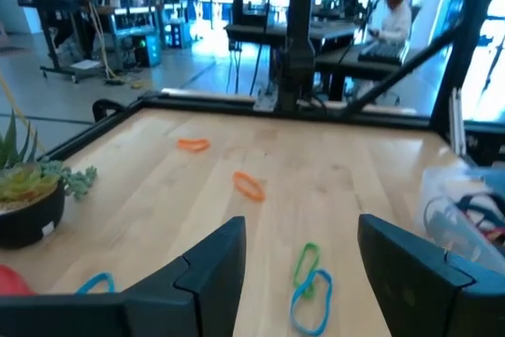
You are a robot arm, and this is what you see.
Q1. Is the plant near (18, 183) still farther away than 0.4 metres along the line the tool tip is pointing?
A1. no

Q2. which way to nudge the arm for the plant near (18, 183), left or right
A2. left

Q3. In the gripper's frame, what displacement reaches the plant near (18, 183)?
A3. 0.272 metres left; 0.062 metres down; 0.187 metres forward

